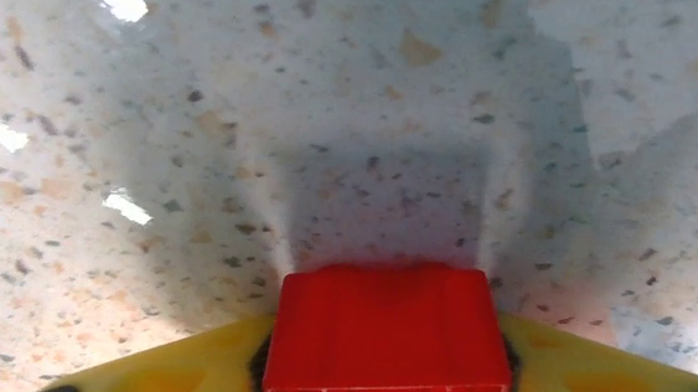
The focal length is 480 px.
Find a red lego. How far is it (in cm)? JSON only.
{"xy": [383, 354], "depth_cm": 6.7}
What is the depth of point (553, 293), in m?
0.086
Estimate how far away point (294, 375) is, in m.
0.065
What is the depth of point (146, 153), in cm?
6.8
